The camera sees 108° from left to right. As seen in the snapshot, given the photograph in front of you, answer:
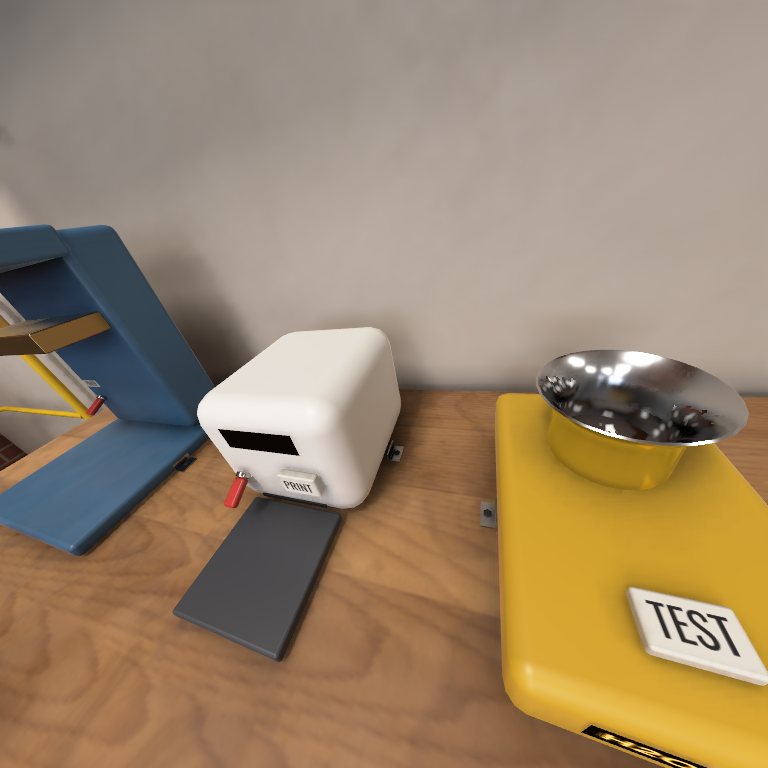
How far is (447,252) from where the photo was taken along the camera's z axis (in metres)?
0.331

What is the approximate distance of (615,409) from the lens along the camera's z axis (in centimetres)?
23.8

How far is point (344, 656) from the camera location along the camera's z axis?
0.193 metres

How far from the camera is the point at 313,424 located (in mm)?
214

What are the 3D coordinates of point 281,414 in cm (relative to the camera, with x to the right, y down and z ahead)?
(-8.3, 2.5, 22.3)

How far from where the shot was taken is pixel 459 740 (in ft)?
0.509

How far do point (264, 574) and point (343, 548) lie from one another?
0.069 meters

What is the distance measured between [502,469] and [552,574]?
0.080 metres

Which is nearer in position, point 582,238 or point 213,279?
point 582,238

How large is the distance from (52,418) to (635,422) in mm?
1711

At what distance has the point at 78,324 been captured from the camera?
0.314 m

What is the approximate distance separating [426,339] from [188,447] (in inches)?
15.17

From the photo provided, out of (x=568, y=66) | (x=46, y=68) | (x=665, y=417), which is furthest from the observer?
(x=46, y=68)

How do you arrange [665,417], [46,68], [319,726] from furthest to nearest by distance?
[46,68]
[665,417]
[319,726]

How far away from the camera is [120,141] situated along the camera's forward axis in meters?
0.370

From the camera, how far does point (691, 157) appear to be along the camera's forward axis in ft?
0.770

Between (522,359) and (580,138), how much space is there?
230 mm

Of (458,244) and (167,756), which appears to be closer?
(167,756)

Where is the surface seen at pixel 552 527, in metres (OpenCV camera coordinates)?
(0.112, 0.095, 0.182)

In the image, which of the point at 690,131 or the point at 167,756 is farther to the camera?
the point at 690,131

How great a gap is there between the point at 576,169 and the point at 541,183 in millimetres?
29

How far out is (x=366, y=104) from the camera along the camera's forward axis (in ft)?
0.905

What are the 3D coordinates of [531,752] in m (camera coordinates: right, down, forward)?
(0.079, 0.198, 0.148)
